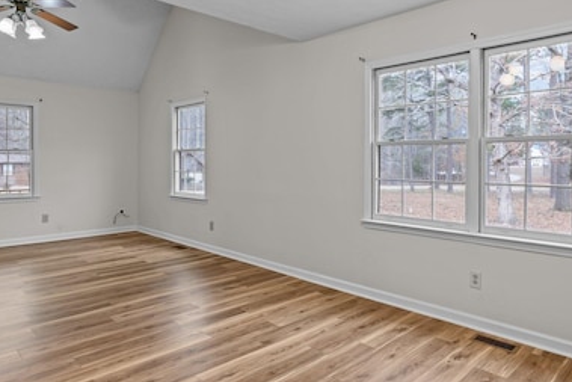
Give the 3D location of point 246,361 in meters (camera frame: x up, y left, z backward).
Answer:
(-1.03, 0.23, -2.71)

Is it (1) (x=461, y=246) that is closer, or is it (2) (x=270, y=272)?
(1) (x=461, y=246)

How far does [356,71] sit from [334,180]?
1.03 m

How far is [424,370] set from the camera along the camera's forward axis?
8.34 ft

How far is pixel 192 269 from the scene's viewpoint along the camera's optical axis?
4894 mm

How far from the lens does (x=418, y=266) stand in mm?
3482

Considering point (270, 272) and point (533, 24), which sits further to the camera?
point (270, 272)

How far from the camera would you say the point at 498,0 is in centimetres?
288

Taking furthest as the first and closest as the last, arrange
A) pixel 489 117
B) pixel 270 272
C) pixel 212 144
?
pixel 212 144 > pixel 270 272 > pixel 489 117

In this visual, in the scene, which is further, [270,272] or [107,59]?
[107,59]

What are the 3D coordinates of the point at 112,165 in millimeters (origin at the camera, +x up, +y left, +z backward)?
(435, 2761, -7097)

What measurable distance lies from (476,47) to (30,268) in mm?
5001

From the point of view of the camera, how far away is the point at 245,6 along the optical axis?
3368 millimetres

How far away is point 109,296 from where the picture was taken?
400cm

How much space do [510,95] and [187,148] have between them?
4.48 metres

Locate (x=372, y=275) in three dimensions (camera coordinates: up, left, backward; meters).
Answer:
(-0.74, -0.77, -3.84)

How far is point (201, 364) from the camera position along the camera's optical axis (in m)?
2.69

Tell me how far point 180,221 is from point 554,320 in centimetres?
488

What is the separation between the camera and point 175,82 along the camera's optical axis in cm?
629

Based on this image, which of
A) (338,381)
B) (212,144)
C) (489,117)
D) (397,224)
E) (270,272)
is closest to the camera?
(338,381)

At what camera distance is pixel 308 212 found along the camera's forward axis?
4.38m

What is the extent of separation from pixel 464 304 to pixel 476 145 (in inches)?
46.6

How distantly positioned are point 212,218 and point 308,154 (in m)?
1.96
